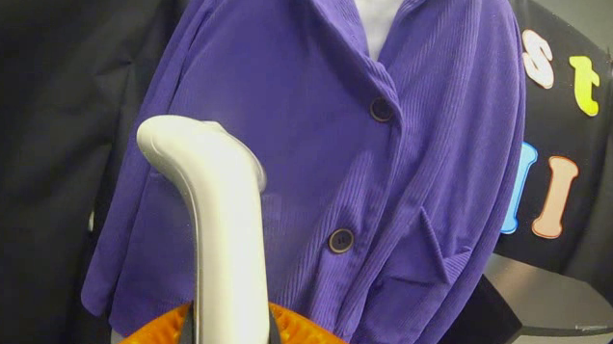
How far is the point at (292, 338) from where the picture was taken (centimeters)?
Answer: 10.6 centimeters from the camera.
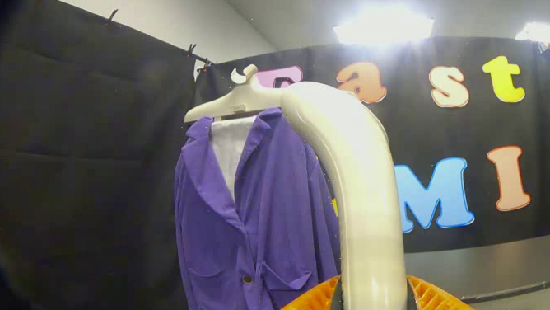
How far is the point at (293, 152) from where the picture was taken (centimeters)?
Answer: 52.7 centimeters from the camera.
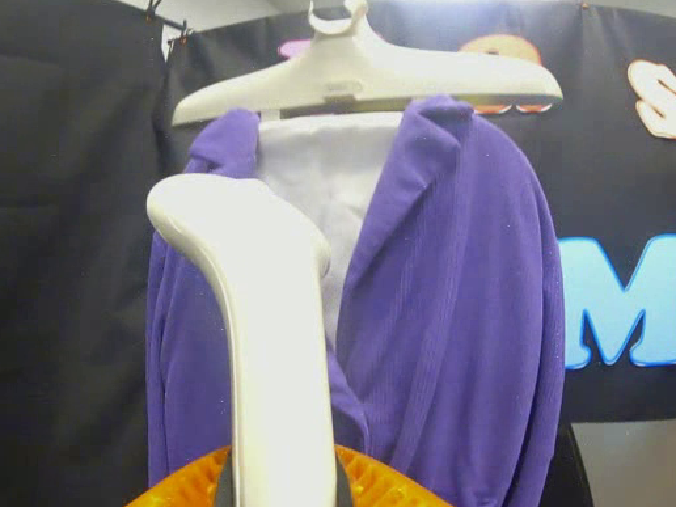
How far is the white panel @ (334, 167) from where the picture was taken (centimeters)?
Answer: 34.3 centimeters from the camera.
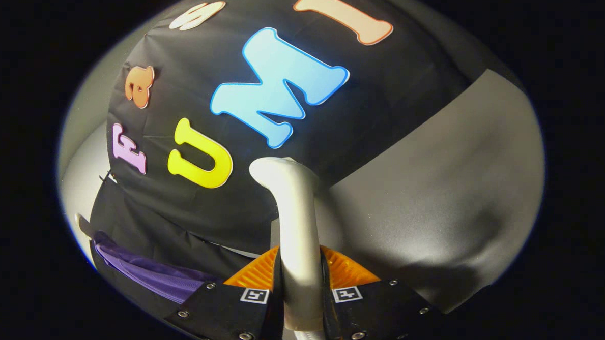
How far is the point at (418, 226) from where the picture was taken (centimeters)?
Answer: 11.1 centimeters from the camera.
